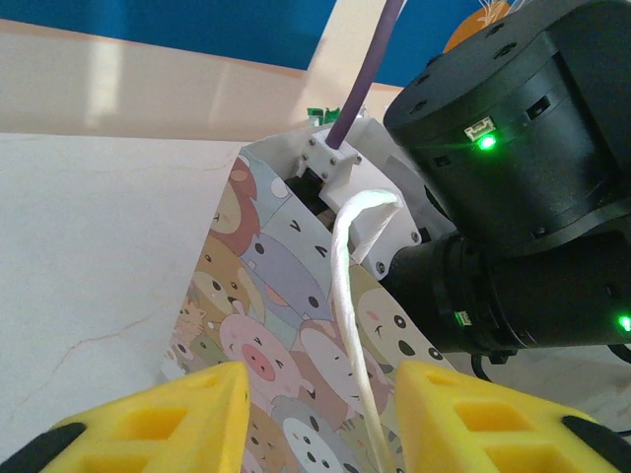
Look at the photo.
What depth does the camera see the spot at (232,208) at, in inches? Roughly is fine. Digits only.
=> 7
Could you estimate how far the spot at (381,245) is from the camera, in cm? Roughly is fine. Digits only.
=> 20
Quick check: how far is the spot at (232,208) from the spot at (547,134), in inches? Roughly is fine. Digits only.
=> 5
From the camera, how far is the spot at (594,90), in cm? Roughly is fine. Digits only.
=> 10
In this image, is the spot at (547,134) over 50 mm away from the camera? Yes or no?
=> Yes
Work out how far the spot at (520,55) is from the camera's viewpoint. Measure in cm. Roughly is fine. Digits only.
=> 10
